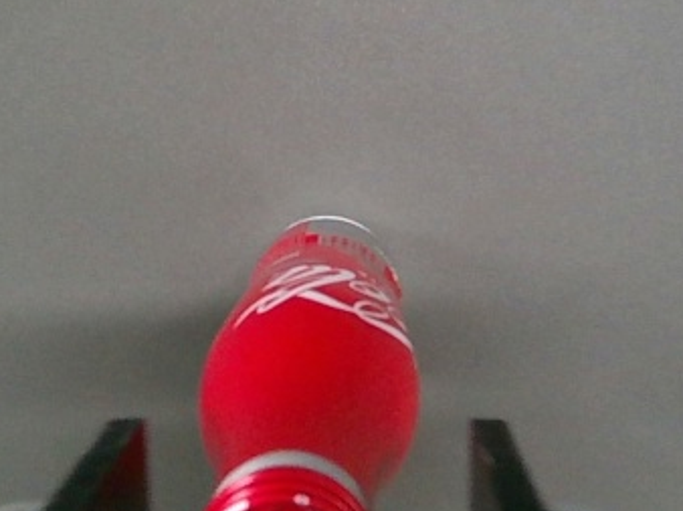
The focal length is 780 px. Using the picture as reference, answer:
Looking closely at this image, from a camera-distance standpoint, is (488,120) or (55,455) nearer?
(488,120)

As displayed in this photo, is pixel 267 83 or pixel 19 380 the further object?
pixel 19 380

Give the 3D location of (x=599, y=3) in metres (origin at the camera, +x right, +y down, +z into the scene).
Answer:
(0.091, -0.090, 0.268)

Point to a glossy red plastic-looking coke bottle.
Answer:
(310, 382)

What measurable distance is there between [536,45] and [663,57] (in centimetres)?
4.6

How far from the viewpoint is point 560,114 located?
0.276 metres

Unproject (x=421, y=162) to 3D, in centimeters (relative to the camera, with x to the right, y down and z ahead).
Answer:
(2.9, -3.4, 27.9)

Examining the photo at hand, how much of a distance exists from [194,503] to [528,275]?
0.499 ft

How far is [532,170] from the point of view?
28.0 centimetres

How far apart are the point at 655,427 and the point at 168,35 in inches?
9.13

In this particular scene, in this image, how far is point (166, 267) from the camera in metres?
0.286

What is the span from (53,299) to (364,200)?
0.392 ft

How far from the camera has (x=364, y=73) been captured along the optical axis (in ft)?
0.892

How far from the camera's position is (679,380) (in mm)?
297

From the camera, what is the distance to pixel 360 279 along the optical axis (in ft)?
0.609

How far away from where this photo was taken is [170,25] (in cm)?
26.8

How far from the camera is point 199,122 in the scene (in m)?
0.275
